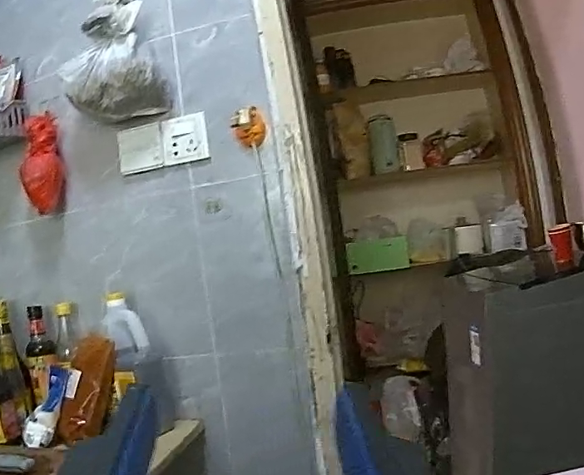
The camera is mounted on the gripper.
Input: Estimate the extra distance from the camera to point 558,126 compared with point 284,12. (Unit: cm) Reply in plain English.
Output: Point 558,126 is more remote from the camera than point 284,12 by 77.7 centimeters.
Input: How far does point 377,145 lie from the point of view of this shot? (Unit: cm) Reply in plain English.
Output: In camera coordinates, point 377,145 has a depth of 209.8 centimeters.
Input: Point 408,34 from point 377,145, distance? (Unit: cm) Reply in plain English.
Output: The segment joining point 408,34 and point 377,145 has a length of 56.7 centimeters.
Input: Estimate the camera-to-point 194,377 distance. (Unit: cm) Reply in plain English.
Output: The camera is separated from point 194,377 by 87.3 centimeters.
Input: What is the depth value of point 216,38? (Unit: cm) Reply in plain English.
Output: Looking through the camera, point 216,38 is about 87.0 centimeters away.
